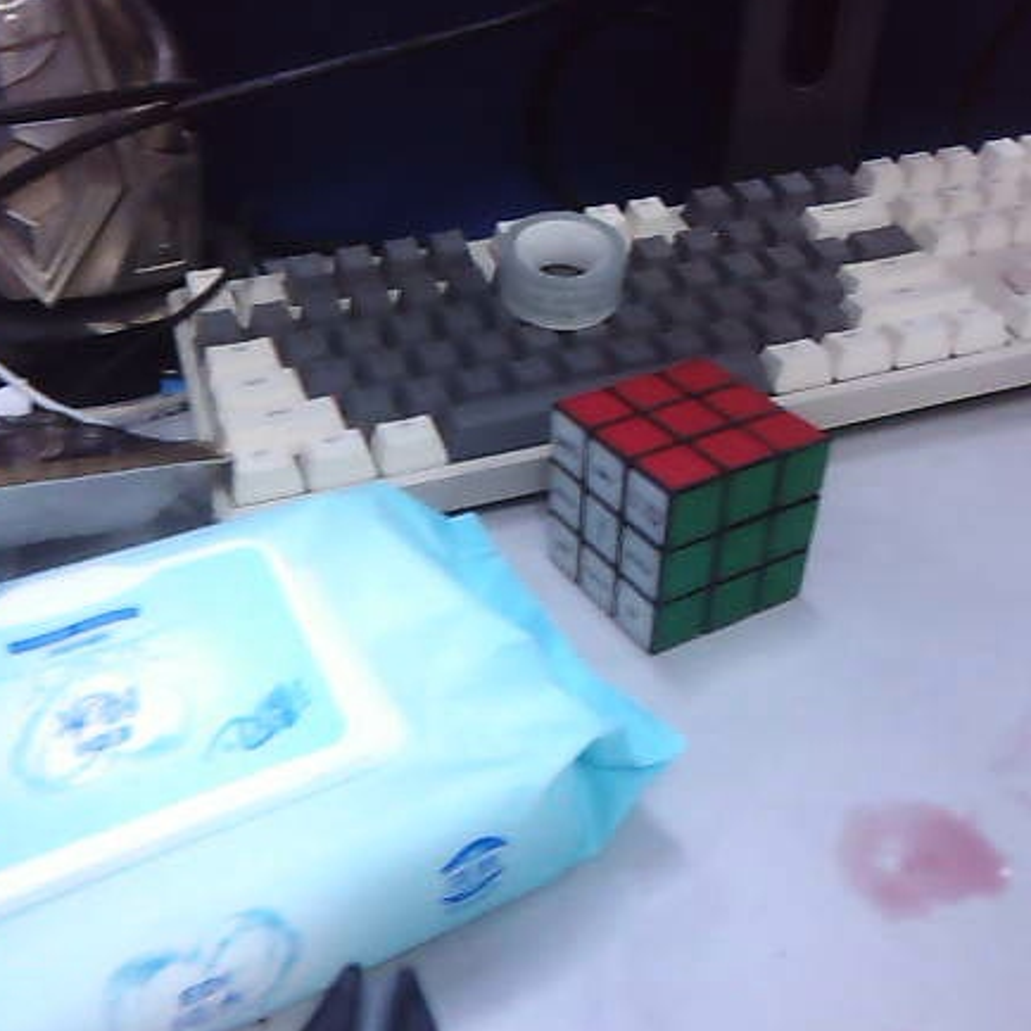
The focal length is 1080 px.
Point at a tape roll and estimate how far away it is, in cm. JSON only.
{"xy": [561, 269], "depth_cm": 41.4}
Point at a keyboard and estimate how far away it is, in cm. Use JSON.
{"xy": [920, 281], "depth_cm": 41.7}
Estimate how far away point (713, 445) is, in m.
0.293
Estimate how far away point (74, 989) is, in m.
0.181
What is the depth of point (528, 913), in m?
0.246
